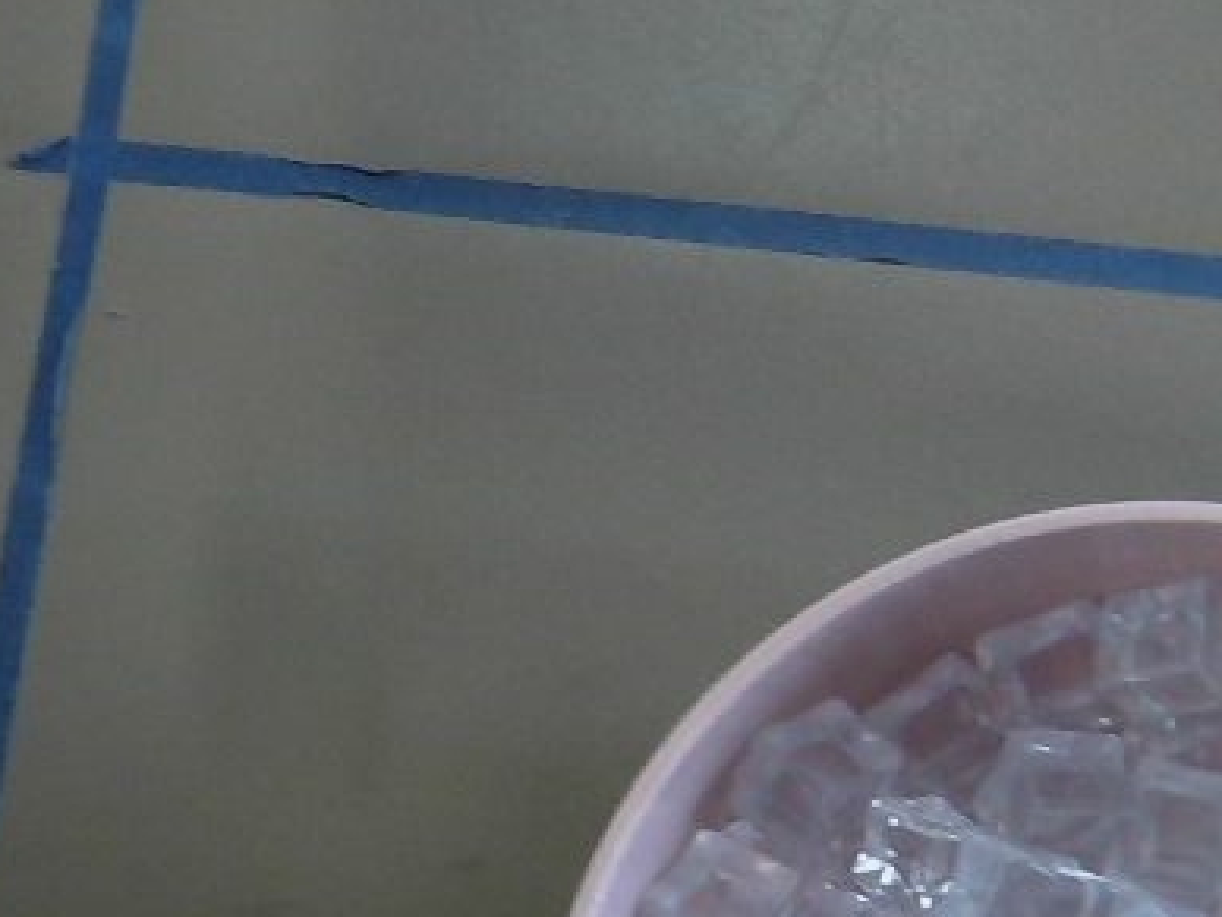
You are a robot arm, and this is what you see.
Prompt: What's the ice at pixel (x=1056, y=789)'s width, in centimeters?
Response: 2.6

Prompt: what is distance of the ice at pixel (x=1056, y=789) to the camera
Report lengths in centimeters.
Response: 28.0

